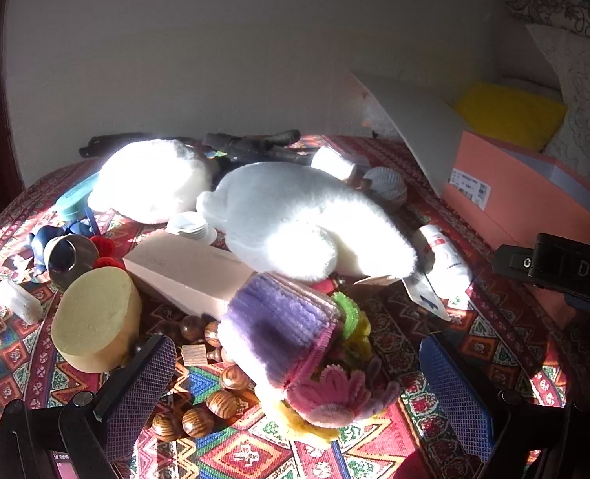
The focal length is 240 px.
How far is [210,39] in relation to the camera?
17.55 inches

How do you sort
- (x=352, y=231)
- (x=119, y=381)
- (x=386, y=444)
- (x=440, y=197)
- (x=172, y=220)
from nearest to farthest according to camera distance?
(x=119, y=381) → (x=386, y=444) → (x=352, y=231) → (x=172, y=220) → (x=440, y=197)

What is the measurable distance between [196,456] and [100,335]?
10.3 centimetres

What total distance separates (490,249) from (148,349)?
384 millimetres

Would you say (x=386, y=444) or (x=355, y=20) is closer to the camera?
(x=386, y=444)

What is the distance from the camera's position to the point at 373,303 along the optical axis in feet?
0.71

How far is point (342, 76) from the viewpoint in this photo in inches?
22.48

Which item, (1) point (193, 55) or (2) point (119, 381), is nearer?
(2) point (119, 381)

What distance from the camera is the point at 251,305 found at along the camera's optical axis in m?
0.14

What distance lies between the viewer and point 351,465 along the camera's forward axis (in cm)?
11.3

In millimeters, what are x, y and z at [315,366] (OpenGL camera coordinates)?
(10, -63, -120)

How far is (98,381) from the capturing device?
0.14 m

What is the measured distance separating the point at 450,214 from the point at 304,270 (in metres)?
0.30

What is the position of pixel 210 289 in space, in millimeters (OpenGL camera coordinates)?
(-59, -35, -177)

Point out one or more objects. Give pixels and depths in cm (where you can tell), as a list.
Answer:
- pale pink box (190, 274): 18.6 cm
- metal ring (70, 254)
- white plush toy (300, 222): 18.6 cm
- teal case (73, 201): 26.5 cm
- white board (410, 116): 48.9 cm
- yellow sponge disc (95, 316): 14.8 cm

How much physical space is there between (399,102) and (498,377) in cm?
57.3

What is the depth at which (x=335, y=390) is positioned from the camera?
0.11 meters

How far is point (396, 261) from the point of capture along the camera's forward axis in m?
0.18
